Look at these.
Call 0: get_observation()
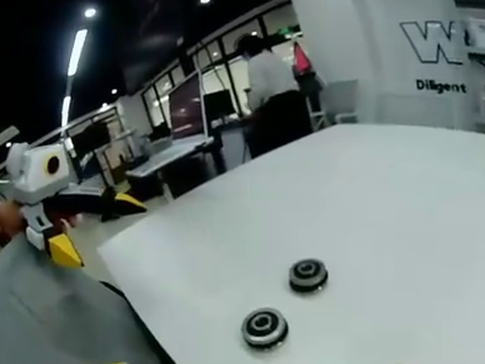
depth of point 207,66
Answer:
Approximately 4.42 m
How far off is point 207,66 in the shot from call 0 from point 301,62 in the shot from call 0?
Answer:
Approximately 2.55 m
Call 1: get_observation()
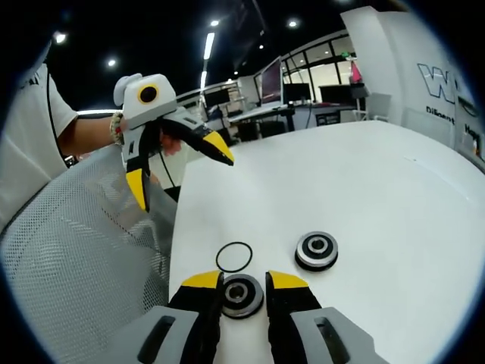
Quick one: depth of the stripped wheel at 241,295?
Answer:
Approximately 0.11 m
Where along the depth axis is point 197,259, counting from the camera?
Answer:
Approximately 0.18 m
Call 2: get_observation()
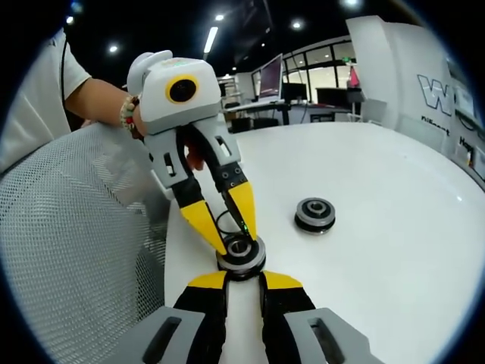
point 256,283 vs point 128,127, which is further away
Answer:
Point 128,127
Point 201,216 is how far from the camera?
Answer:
Approximately 0.12 m
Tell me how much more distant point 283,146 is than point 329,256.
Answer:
Approximately 0.28 m
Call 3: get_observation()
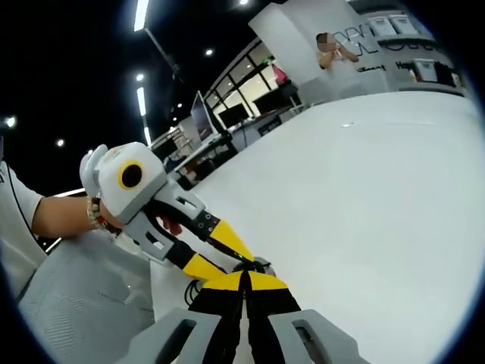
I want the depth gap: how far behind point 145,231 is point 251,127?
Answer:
Approximately 1.89 m
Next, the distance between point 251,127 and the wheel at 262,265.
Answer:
Approximately 2.11 m
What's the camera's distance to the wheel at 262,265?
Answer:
Approximately 0.13 m
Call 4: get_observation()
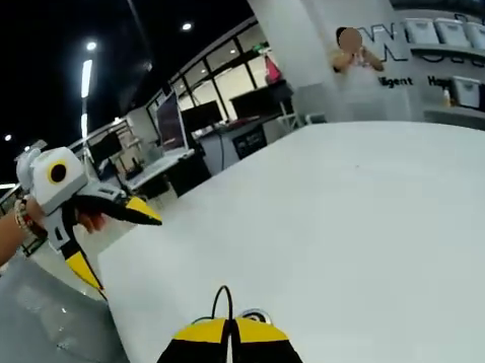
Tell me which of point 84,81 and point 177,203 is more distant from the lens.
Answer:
Point 84,81
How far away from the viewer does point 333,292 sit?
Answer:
Approximately 0.20 m
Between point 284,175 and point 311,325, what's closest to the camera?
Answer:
Point 311,325
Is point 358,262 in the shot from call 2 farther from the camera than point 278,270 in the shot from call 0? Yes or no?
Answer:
No
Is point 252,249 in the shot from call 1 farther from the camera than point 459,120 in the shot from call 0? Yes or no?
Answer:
No
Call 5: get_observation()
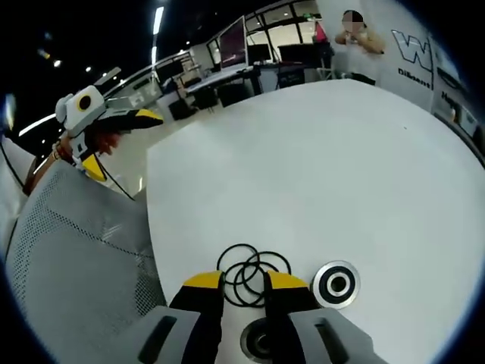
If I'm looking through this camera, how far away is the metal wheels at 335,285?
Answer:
Approximately 0.10 m
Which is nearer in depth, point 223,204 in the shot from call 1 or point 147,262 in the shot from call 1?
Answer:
Point 147,262 in the shot from call 1
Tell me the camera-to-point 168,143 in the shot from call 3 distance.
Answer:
Approximately 3.14 m
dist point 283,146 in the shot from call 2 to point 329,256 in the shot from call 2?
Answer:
Approximately 0.33 m
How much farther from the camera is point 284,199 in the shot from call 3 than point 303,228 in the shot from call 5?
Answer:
0.08 m
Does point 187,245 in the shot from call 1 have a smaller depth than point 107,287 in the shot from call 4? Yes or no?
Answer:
Yes
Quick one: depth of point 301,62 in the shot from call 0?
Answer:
Approximately 2.38 m
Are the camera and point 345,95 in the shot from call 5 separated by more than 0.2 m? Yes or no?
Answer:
Yes
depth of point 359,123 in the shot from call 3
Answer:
Approximately 0.33 m
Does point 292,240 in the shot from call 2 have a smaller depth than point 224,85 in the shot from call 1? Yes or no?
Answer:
Yes
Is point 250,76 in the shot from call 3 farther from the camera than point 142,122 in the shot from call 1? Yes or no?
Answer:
Yes
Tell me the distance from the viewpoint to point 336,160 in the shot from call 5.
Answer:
Approximately 0.21 m
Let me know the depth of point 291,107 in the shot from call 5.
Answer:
Approximately 0.38 m
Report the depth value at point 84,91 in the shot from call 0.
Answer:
Approximately 3.77 m
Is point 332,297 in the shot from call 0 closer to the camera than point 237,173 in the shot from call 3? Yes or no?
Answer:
Yes
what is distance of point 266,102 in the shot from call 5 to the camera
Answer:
Approximately 0.45 m
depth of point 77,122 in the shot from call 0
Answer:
Approximately 4.23 m
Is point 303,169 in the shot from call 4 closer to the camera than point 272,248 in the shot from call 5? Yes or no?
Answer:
No
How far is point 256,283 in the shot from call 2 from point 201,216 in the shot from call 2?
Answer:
Approximately 0.07 m
